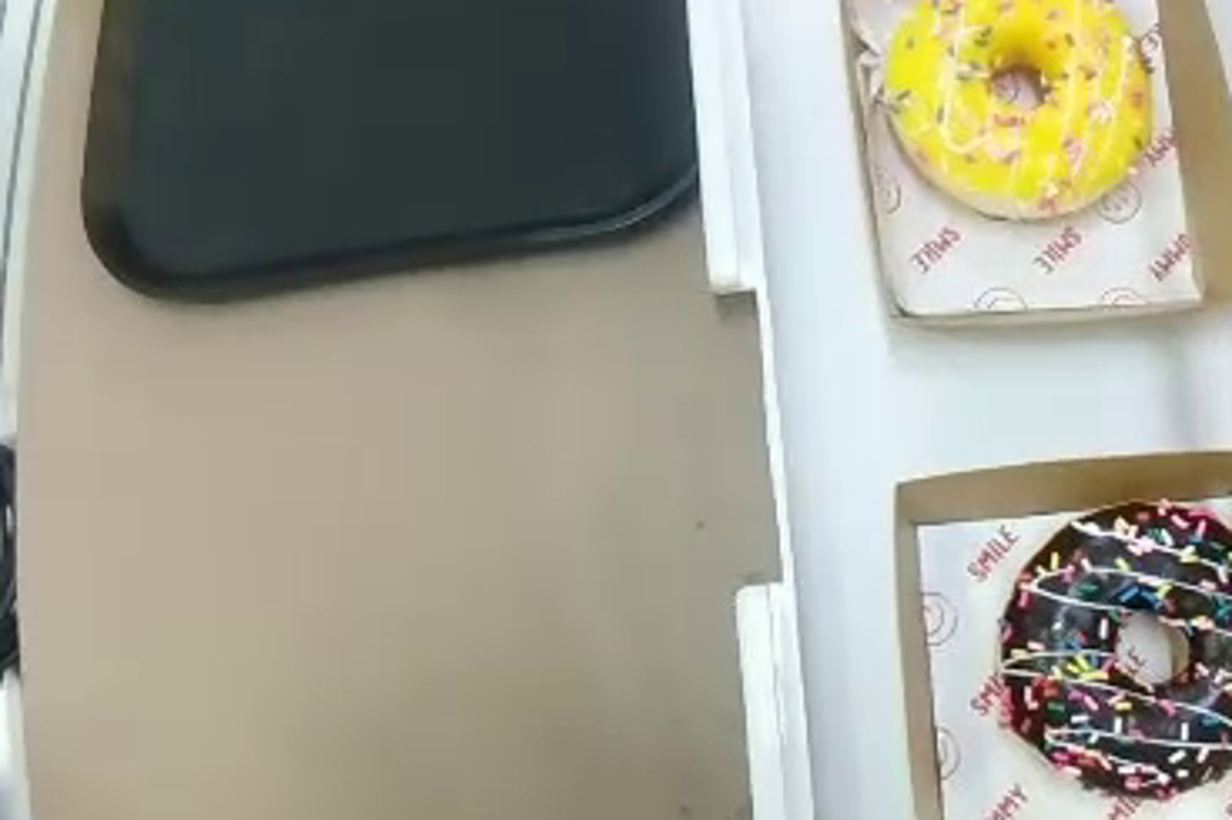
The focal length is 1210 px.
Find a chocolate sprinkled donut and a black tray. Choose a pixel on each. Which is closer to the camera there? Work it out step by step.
Chocolate sprinkled donut: at (1170, 563), depth: about 35.5 cm
Black tray: at (390, 48), depth: about 43.3 cm
Depths: 35.5 < 43.3
Answer: chocolate sprinkled donut
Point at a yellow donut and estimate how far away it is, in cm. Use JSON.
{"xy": [1016, 162], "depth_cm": 38.1}
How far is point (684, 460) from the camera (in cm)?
41.0
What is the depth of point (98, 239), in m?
0.412
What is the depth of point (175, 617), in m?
0.411
